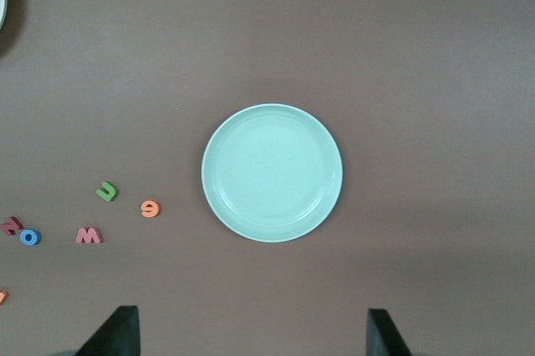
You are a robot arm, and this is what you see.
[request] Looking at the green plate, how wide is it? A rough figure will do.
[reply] Approximately 200 mm
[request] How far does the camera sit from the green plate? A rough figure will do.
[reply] Approximately 568 mm
